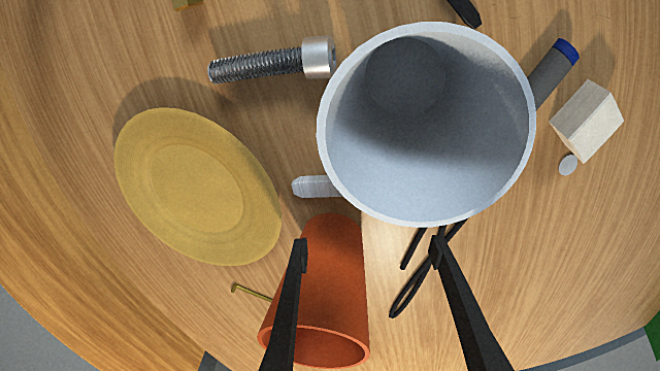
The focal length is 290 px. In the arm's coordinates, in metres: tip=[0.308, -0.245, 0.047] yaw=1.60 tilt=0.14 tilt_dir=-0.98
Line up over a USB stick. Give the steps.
USB stick: pixel (315, 187)
Spot straight below the gripper: (371, 175)
Error right in the image ≈ -0.040 m
Error up in the image ≈ -0.007 m
Image right, in the arm's axes = (cos(yaw), sin(yaw)) = (cos(1.60), sin(1.60)) = (-0.029, 1.000)
Image up, in the arm's axes = (-sin(yaw), cos(yaw)) = (-1.000, -0.029)
Move = error right · image right + error up · image up = -0.040 · (-0.029, 1.000) + (-0.007) · (-1.000, -0.029) = (0.008, -0.040) m
New position = tip + move = (0.308, -0.245) + (0.008, -0.040) = (0.316, -0.285) m
Length of the move = √(0.008² + (-0.040)²) = 0.041 m
Lined up before moving (within 0.02 m)? 0.041 ≥ 0.02, so no
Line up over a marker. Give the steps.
Marker: pixel (552, 70)
Spot straight below the gripper: (371, 175)
Error right in the image ≈ 0.104 m
Error up in the image ≈ 0.095 m
Image right, in the arm's axes = (cos(yaw), sin(yaw)) = (cos(1.60), sin(1.60)) = (-0.029, 1.000)
Image up, in the arm's axes = (-sin(yaw), cos(yaw)) = (-1.000, -0.029)
Move = error right · image right + error up · image up = 0.104 · (-0.029, 1.000) + 0.095 · (-1.000, -0.029) = (-0.098, 0.101) m
New position = tip + move = (0.308, -0.245) + (-0.098, 0.101) = (0.210, -0.144) m
Length of the move = √((-0.098)² + 0.101²) = 0.141 m
Lined up before moving (within 0.02 m)? 0.141 ≥ 0.02, so no
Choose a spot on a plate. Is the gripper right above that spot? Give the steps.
Plate: pixel (197, 188)
Spot straight below the gripper: (371, 175)
Error right in the image ≈ -0.144 m
Error up in the image ≈ -0.020 m
Image right, in the arm's axes = (cos(yaw), sin(yaw)) = (cos(1.60), sin(1.60)) = (-0.029, 1.000)
Image up, in the arm's axes = (-sin(yaw), cos(yaw)) = (-1.000, -0.029)
Move = error right · image right + error up · image up = -0.144 · (-0.029, 1.000) + (-0.020) · (-1.000, -0.029) = (0.024, -0.143) m
New position = tip + move = (0.308, -0.245) + (0.024, -0.143) = (0.332, -0.388) m
Length of the move = √(0.024² + (-0.143)²) = 0.145 m
Lined up (within 0.02 m)? 0.145 ≥ 0.02, so no
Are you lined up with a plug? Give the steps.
Plug: pixel (466, 12)
Spot straight below the gripper: (371, 175)
Error right in the image ≈ 0.047 m
Error up in the image ≈ 0.117 m
Image right, in the arm's axes = (cos(yaw), sin(yaw)) = (cos(1.60), sin(1.60)) = (-0.029, 1.000)
Image up, in the arm's axes = (-sin(yaw), cos(yaw)) = (-1.000, -0.029)
Move = error right · image right + error up · image up = 0.047 · (-0.029, 1.000) + 0.117 · (-1.000, -0.029) = (-0.118, 0.044) m
New position = tip + move = (0.308, -0.245) + (-0.118, 0.044) = (0.190, -0.201) m
Length of the move = √((-0.118)² + 0.044²) = 0.126 m
Lined up (within 0.02 m)? 0.126 ≥ 0.02, so no
